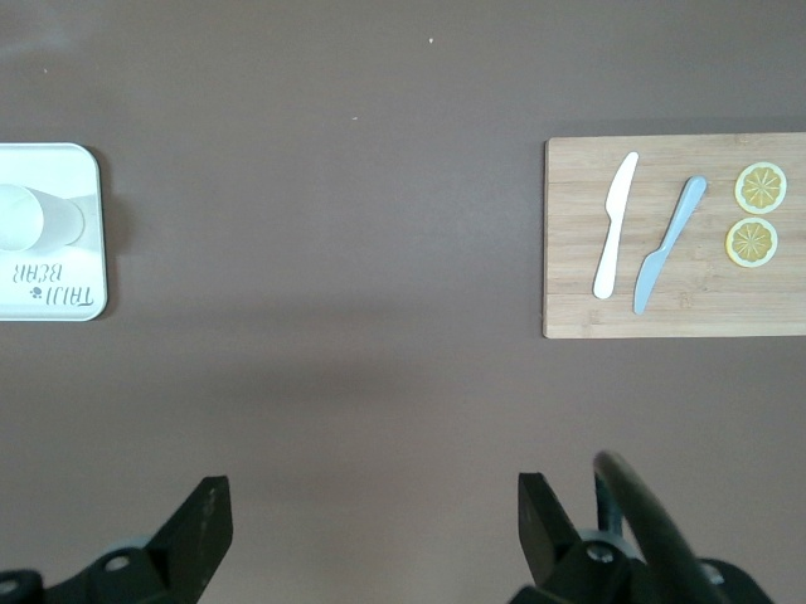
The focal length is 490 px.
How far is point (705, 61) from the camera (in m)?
0.563
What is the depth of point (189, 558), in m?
0.120
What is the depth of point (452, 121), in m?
0.580
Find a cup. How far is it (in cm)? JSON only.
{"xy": [37, 220], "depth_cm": 57.6}
